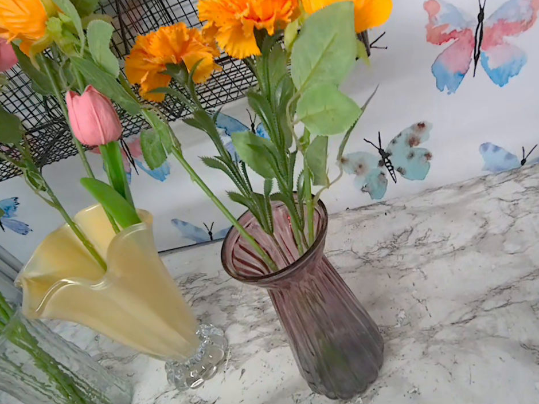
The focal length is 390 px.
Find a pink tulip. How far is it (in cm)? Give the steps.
Position in the image: (95, 121)
Edges: (70, 123), (115, 108)
Span in the image = sqrt((115 - 70)**2 + (123 - 108)**2) = 47 px
Actual span ~ 3.7 cm
Distance = focal length * actual span / span in the image = 390 * 3.7 / 47 = 30.7 cm
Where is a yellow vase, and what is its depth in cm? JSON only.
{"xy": [125, 301], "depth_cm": 38.2}
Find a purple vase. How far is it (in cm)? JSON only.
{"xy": [332, 332], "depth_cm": 37.5}
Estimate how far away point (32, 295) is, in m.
0.35
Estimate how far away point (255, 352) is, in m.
0.52
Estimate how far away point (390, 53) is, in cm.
51.1
